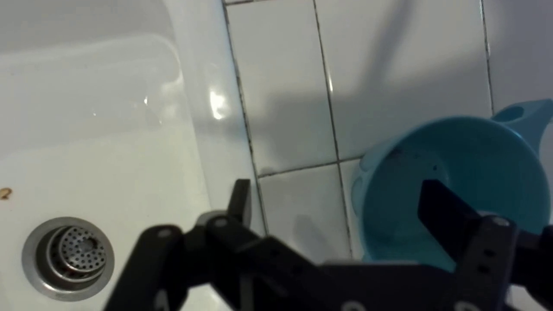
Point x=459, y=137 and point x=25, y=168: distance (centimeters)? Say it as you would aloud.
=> forty-six centimetres
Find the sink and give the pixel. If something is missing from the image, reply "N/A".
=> x=129, y=172
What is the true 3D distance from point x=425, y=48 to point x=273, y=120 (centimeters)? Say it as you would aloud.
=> eleven centimetres
